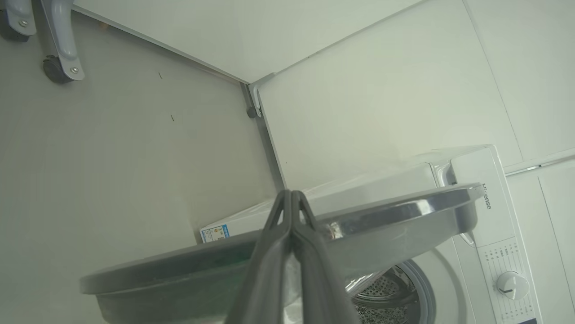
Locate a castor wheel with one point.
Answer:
(56, 69)

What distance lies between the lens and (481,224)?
0.417 metres

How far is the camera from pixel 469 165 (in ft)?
1.391
